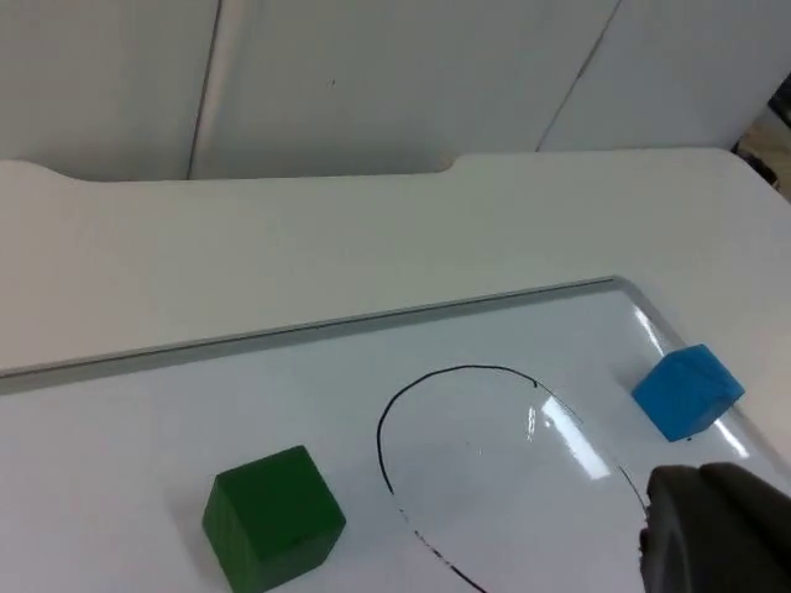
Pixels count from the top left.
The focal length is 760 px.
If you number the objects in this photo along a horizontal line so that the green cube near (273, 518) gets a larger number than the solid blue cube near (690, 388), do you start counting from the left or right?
right
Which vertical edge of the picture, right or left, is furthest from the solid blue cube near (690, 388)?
left
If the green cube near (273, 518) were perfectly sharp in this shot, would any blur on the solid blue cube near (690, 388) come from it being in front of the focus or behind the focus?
behind the focus
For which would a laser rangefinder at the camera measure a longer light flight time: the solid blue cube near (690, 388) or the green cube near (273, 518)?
the solid blue cube
